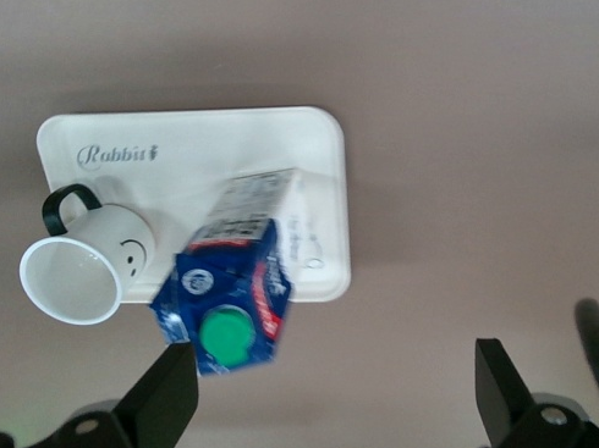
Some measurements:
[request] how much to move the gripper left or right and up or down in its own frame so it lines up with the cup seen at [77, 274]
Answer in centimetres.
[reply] left by 27.9; down by 7.6
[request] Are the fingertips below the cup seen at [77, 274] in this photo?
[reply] yes
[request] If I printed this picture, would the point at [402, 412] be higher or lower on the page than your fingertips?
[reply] lower
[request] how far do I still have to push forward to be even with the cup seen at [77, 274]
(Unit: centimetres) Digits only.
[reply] 30.6
